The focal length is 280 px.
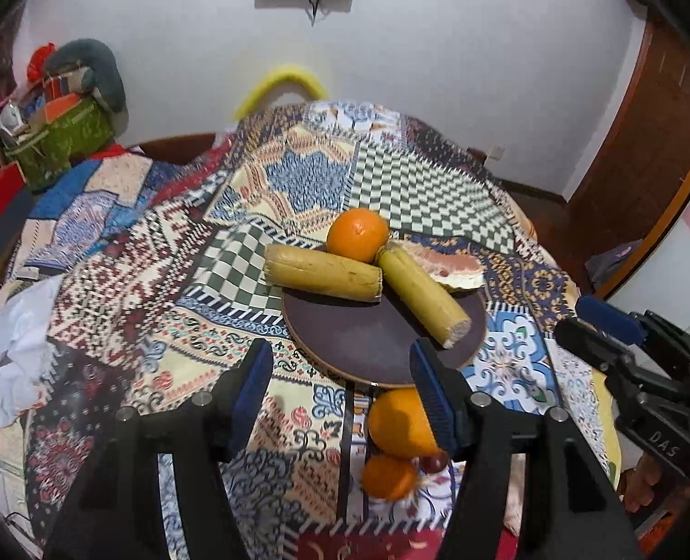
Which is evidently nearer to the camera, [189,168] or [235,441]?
[235,441]

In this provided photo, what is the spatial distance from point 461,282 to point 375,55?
1.249 metres

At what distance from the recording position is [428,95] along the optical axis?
1157mm

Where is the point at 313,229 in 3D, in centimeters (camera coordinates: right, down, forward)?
(-3.7, -6.1, 33.2)

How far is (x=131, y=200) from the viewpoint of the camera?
571mm

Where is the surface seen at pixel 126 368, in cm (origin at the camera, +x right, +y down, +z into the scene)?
(-17.8, 7.4, 17.0)

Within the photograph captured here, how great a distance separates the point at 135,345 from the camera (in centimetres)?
18.7

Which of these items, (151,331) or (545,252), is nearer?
(151,331)

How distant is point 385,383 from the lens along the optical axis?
187 millimetres

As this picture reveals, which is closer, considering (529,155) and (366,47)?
(366,47)

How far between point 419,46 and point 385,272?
1304 millimetres

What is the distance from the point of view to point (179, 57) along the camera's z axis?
0.816 metres

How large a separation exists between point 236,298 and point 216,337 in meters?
0.044

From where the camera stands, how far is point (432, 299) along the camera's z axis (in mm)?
224

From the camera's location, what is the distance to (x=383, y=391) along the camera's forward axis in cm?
21.2

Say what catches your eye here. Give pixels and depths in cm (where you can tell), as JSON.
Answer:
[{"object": "pomelo wedge", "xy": [452, 263], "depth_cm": 28.3}, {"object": "quilt", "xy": [306, 183], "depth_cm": 37.9}, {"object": "white cloth", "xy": [12, 344]}, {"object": "dark round plate", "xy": [356, 339], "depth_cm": 23.5}]

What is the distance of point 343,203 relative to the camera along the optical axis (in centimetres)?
36.8

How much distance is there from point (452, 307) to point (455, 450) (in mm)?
167
